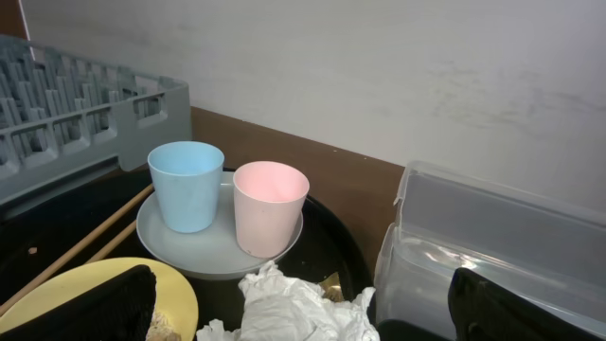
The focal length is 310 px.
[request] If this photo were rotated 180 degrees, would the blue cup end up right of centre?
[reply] Yes
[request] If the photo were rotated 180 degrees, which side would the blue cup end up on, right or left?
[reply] Right
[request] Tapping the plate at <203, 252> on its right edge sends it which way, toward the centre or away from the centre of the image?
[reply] Away from the centre
